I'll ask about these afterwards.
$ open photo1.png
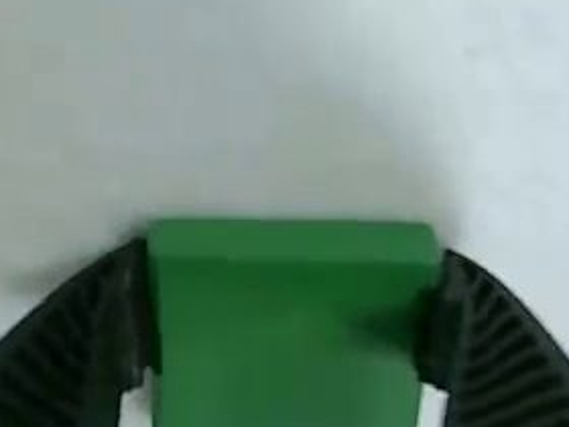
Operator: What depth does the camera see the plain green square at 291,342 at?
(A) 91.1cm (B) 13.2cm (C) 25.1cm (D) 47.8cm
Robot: B
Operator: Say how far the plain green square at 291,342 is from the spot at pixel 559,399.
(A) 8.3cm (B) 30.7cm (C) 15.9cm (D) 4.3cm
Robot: D
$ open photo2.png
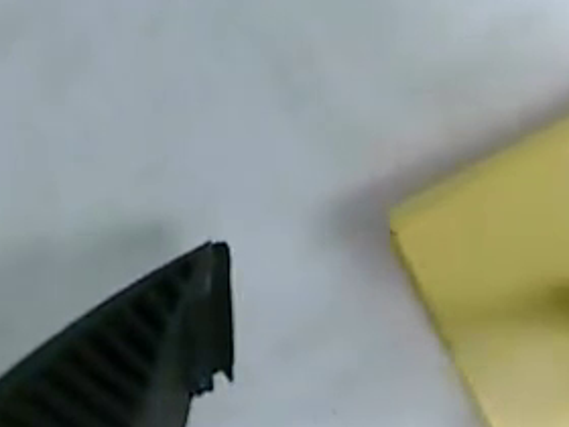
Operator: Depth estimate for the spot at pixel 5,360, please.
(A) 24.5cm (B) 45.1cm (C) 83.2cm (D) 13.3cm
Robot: D
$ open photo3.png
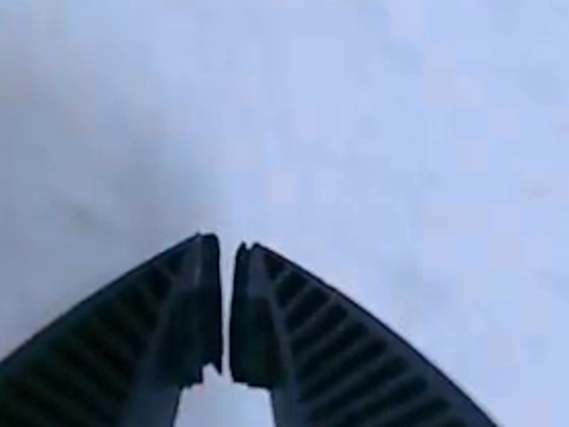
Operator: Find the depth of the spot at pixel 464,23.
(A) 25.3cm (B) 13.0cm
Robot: B
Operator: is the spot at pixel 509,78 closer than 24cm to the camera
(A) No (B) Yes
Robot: B
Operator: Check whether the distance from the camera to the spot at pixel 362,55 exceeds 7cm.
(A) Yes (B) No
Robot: A
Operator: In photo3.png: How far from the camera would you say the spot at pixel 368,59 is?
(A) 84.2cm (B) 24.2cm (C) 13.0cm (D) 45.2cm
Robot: C
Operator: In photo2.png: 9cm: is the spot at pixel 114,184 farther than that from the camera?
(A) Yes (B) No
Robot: A
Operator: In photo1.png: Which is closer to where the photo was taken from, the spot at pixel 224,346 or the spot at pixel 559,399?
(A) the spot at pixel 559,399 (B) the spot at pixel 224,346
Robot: A
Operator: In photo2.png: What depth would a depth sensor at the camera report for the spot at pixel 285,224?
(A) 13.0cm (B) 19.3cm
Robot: A
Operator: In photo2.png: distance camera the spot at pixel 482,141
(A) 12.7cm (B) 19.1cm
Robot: A
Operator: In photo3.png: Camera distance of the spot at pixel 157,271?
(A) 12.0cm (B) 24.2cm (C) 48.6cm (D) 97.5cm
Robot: A
